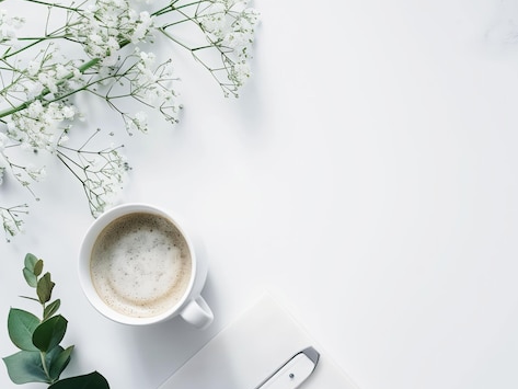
Q: Compute the depth of the white coffee cup located at (144, 267) in camera coordinates. Use inches.
A: 29.9 inches
Q: Give the depth of the spot at (167, 121) relative to the camera. Use inches.
A: 31.1 inches
Q: the spot at (369, 149) further than 20 inches from cam
A: yes
Q: How much distance separates the camera from the spot at (220, 282), in inches?
A: 31.2 inches
Q: So how far away from us is the spot at (105, 111) in this picture, in inches?
A: 31.3 inches
Q: Calculate the distance from the white coffee cup located at (144, 267) to the spot at (369, 149). Use inches.
A: 7.7 inches
